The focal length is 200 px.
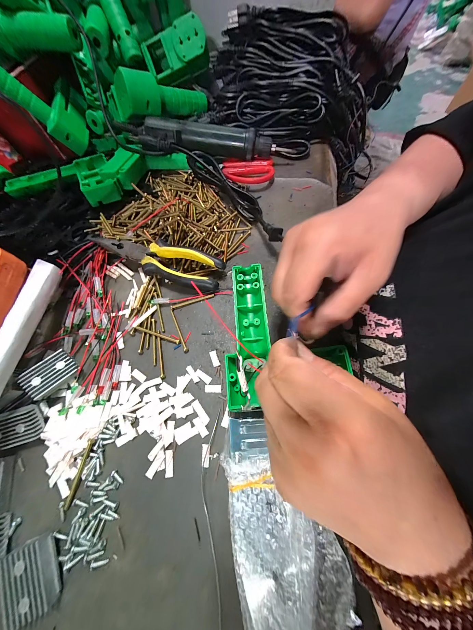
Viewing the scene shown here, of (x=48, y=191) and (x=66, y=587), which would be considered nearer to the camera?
(x=66, y=587)

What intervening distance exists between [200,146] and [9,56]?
1.065ft

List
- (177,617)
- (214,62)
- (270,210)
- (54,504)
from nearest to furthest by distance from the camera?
(177,617) → (54,504) → (270,210) → (214,62)

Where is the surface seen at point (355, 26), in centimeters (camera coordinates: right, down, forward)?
(37.8, -91.8, 63.2)

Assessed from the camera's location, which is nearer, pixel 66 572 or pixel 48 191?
pixel 66 572

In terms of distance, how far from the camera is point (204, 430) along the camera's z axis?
19.4cm

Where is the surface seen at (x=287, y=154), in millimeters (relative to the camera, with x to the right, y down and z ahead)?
(92, -289, 357)

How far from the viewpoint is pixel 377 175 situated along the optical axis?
5.485 feet

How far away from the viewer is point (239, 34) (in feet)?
1.256

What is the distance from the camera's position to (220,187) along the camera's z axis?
1.041ft

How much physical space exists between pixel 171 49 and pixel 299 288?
20.92 inches

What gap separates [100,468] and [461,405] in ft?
0.950

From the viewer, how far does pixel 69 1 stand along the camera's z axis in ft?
1.064

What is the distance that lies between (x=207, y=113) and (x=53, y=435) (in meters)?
0.548

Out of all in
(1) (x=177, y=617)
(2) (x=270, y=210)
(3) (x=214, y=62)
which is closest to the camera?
(1) (x=177, y=617)

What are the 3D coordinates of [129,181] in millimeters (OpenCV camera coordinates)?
(-166, -208, 308)

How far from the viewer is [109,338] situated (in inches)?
9.53

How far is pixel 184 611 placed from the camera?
15.0 centimetres

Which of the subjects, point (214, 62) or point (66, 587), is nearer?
point (66, 587)

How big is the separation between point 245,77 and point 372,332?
0.526 meters

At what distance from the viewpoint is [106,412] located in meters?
0.207

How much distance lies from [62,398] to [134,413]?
3.47 inches

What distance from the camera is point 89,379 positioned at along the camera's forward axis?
0.731 ft
